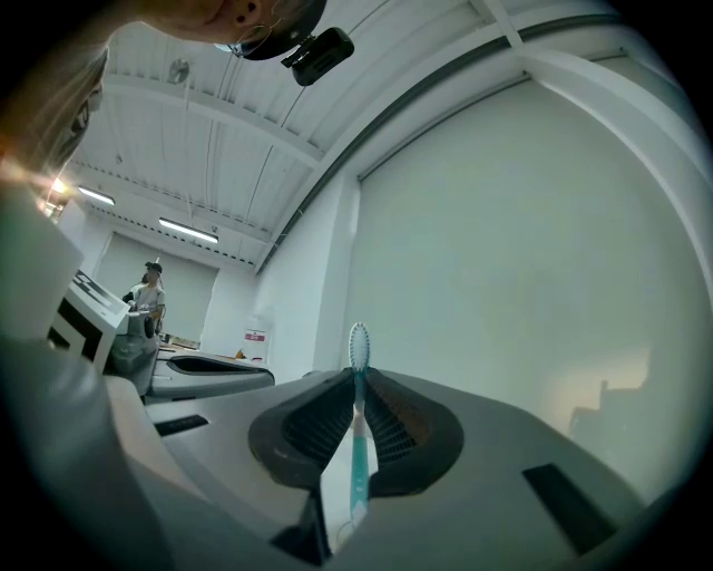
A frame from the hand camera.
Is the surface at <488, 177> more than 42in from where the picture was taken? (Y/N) N
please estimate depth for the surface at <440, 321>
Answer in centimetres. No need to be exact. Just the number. 54
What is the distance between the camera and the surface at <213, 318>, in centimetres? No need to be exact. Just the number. 349
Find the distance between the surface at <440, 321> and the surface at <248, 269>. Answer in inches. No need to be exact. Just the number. 202
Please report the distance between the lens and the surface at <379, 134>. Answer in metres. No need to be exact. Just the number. 1.07
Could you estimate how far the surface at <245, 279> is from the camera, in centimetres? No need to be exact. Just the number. 424
